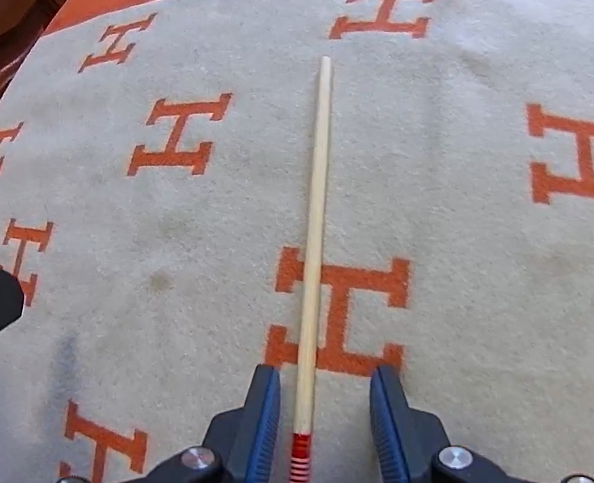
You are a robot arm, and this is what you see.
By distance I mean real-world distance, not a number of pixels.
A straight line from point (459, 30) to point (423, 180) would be 83 millimetres long.
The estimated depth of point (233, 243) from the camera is 158 millimetres.
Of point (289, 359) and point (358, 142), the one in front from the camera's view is point (289, 359).
